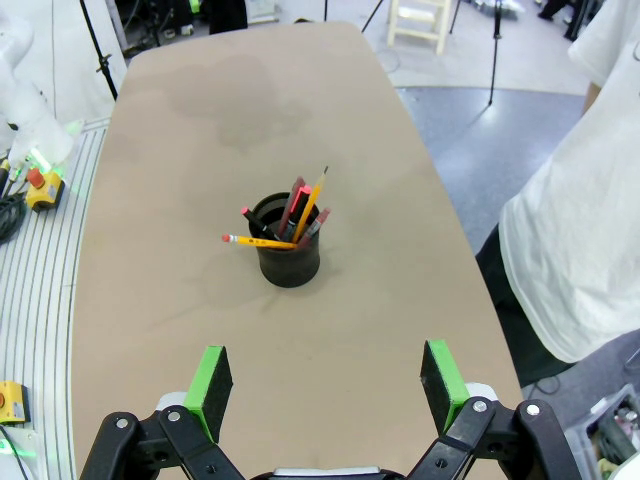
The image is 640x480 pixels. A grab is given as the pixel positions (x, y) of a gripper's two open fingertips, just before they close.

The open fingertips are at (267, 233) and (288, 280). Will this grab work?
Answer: Yes

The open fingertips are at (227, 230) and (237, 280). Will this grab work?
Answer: No

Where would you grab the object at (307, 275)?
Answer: [[284, 239], [320, 262]]

